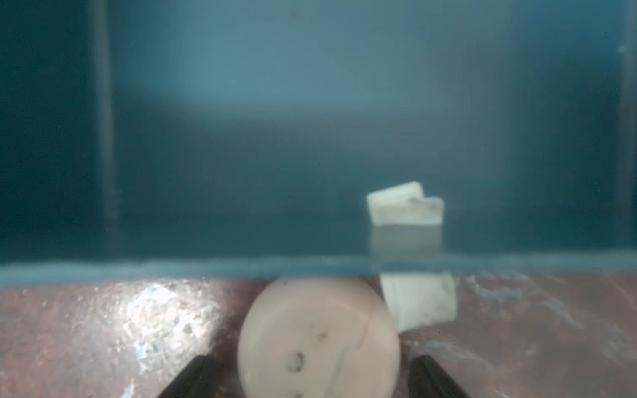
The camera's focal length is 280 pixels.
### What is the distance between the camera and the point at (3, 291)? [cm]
9.3 centimetres

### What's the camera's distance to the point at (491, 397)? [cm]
10.4 centimetres

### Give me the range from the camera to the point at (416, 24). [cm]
9.7 centimetres

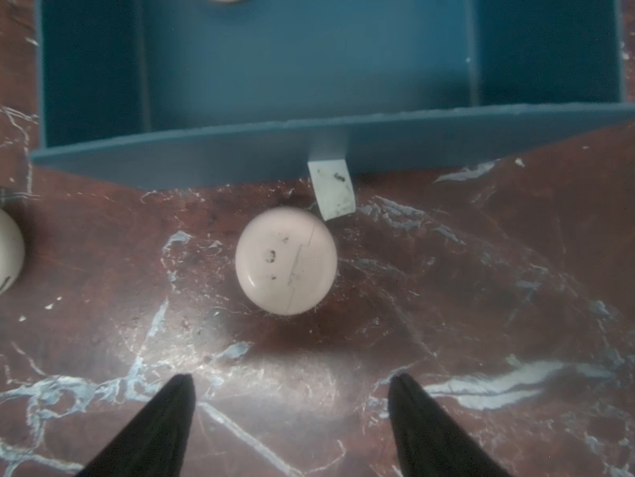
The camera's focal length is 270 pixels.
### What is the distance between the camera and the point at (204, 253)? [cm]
13.7 centimetres

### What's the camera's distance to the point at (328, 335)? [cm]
14.5 centimetres

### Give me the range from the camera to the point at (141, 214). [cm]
13.3 centimetres

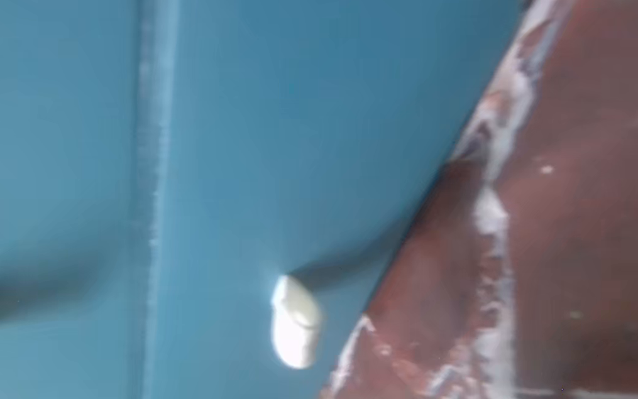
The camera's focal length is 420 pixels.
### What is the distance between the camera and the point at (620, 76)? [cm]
7.5 centimetres

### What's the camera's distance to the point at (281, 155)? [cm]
9.5 centimetres

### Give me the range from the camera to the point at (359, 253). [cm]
13.1 centimetres

